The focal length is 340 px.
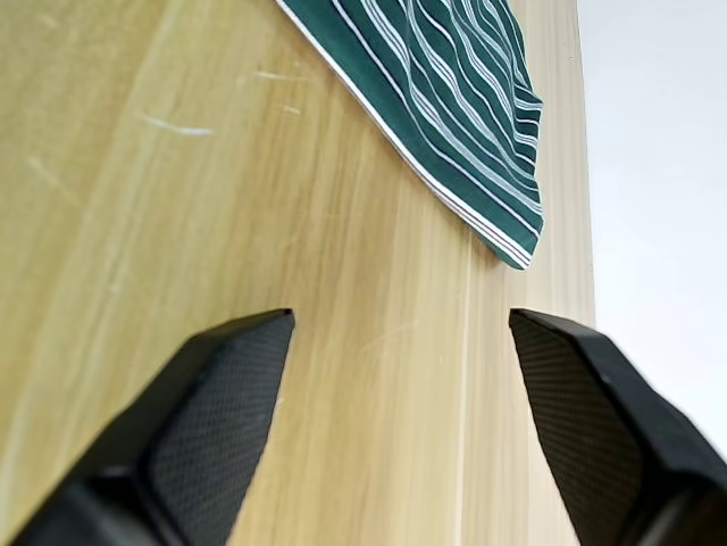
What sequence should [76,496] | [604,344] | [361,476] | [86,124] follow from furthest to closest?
1. [361,476]
2. [86,124]
3. [604,344]
4. [76,496]

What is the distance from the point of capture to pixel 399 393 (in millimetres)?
177

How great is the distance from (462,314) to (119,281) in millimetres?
189

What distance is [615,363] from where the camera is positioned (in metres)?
0.064

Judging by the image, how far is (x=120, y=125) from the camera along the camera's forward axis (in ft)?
0.323

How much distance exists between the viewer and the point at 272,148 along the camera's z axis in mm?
130

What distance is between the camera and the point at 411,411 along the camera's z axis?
18.3cm

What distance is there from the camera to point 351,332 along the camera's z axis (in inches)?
6.08

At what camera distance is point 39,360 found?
0.083 metres

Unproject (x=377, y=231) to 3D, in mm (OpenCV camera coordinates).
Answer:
(4, -32, 173)

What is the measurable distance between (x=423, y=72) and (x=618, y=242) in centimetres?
51.7

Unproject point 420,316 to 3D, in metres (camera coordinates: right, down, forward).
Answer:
(0.030, 0.012, 0.196)

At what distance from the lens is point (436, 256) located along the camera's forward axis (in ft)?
0.696

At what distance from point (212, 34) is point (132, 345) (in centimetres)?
10.6

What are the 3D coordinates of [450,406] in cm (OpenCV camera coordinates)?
(5.0, 6.8, 21.1)

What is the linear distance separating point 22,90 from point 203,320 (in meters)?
0.073

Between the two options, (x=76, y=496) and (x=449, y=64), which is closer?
(x=76, y=496)

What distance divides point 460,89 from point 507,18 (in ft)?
0.523

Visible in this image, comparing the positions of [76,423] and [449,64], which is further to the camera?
[449,64]

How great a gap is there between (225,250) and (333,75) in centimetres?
10.0

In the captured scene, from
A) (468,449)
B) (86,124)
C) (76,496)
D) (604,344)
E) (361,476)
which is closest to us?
(76,496)

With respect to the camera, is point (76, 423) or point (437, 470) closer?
point (76, 423)

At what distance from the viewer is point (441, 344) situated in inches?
8.23
